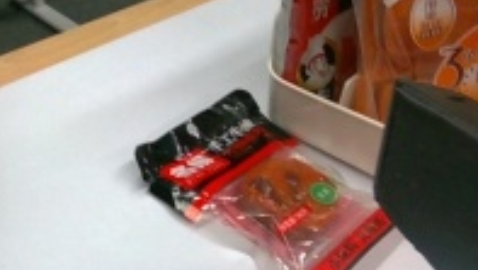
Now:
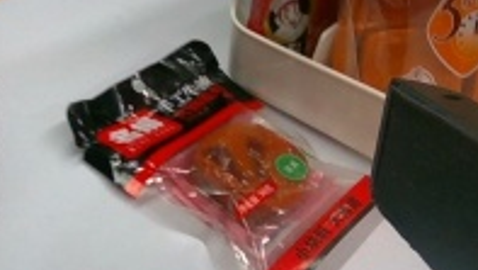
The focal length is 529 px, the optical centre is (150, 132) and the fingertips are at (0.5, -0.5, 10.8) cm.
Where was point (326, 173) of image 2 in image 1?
[354, 198]
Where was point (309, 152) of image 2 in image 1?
[339, 180]
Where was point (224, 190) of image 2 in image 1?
[267, 213]
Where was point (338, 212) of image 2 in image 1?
[365, 230]
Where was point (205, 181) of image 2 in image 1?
[250, 206]
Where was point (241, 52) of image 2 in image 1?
[278, 98]
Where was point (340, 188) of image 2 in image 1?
[367, 210]
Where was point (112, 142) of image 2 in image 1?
[173, 176]
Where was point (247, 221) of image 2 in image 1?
[287, 238]
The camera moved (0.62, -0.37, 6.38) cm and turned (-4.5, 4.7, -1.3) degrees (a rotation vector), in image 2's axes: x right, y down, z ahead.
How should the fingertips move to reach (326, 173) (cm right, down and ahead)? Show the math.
In image 1: (354, 198)
Lens distortion: small
Without the rotation = (354, 198) rotated by (4.5, -4.7, 1.3) degrees = (303, 159)
Shift in x = 303 − 326 = -23 px
Pixels from centre = 303 − 150 = 153 px
Depth = (focal length × move right − pixels from centre × move ahead) / shift = (529 × 0.62 − 153 × 6.38) / (-23) = (327.98 − 976.14) / (-23) = -648.16 / (-23) = 28.2 cm
Right of the camera = (x − centre x) × depth / focal length = (326 − 150) × 28.2 / 529 = 9.4 cm
Down from the camera = (y − centre y) × depth / focal length = (173 − 132) × 28.2 / 529 = 2.2 cm
From the fingertips = (right, down, depth) − fingertips = (9.4, 2.2, 28.2) − (0.5, -0.5, 10.8) = (8.9, 2.7, 17.4) cm
Would the fingertips close on that exact spot? no
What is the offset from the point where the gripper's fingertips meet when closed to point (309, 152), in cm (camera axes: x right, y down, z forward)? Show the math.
In image 1: (339, 180)
Lens distortion: small
Without the rotation = (339, 180) rotated by (4.5, -4.7, 1.3) degrees = (290, 141)
Shift in x = 290 − 309 = -19 px
Pixels from centre = 290 − 150 = 140 px
Depth = (focal length × move right − pixels from centre × move ahead) / shift = (529 × 0.62 − 140 × 6.38) / (-19) = (327.98 − 893.2) / (-19) = -565.22 / (-19) = 29.7 cm
Right of the camera = (x − centre x) × depth / focal length = (309 − 150) × 29.7 / 529 = 8.9 cm
Down from the camera = (y − centre y) × depth / focal length = (152 − 132) × 29.7 / 529 = 1.1 cm
From the fingertips = (right, down, depth) − fingertips = (8.9, 1.1, 29.7) − (0.5, -0.5, 10.8) = (8.4, 1.6, 18.9) cm
Would the fingertips close on that exact spot? no
